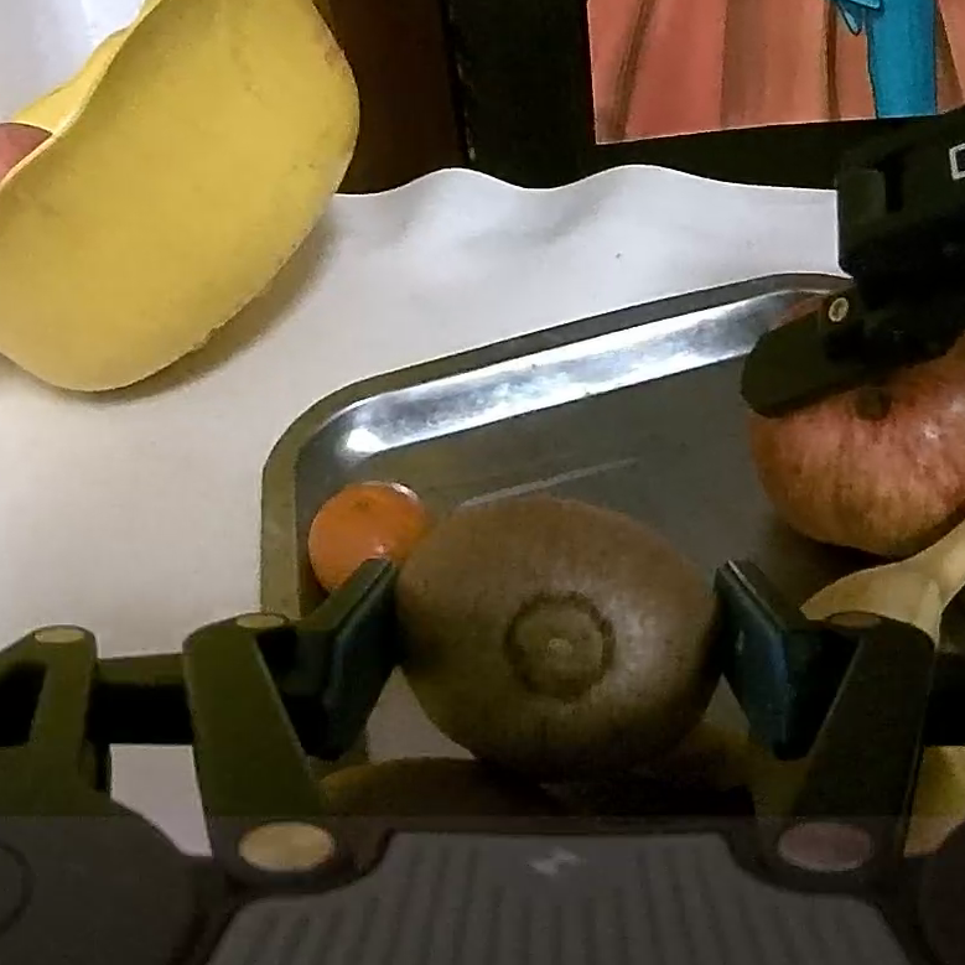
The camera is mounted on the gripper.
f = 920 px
**Question:** Panning which way, left or right, would carry the red apple out of view before it ever reaches the centre?
**Answer:** left

**Question:** Is it accurate to tell a viewer of this photo that the small orange fruit @ (x=367, y=528) sits on the right side of the brown kiwi?
**Answer:** no

**Question:** If x-coordinates increased from the right edge toward the left edge, would the red apple have a higher x-coordinate than the brown kiwi?
**Answer:** no

**Question:** Splitting the photo down the middle, which half would be wrong to throw away if the pale banana is needed, left or right?
**Answer:** right

**Question:** Which side of the photo is the pale banana on, right or left?
**Answer:** right

**Question:** Suppose the red apple and the brown kiwi were shifted, keeping their distances from the camera, so it looked straight through both. Which would be at the back, the red apple or the brown kiwi?
**Answer:** the red apple

